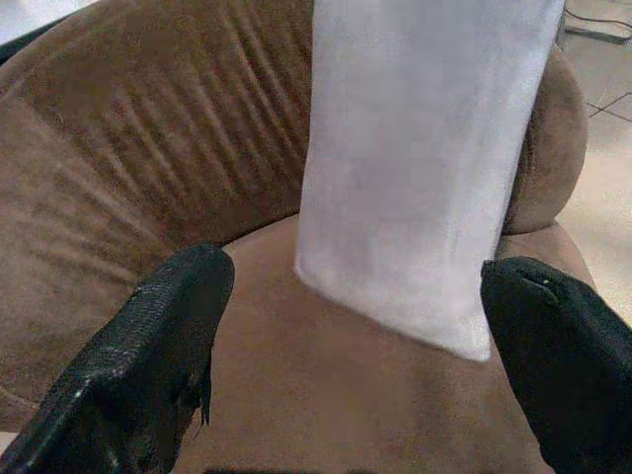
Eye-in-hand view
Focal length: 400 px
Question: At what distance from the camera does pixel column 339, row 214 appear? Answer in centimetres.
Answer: 44.5 cm

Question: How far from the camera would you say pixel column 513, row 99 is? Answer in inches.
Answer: 13.8 in

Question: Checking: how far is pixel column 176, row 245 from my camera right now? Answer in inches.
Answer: 25.4 in

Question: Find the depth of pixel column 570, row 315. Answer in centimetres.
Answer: 7.1 cm

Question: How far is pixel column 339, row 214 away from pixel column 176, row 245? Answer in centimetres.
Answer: 32.4 cm

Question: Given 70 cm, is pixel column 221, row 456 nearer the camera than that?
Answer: Yes

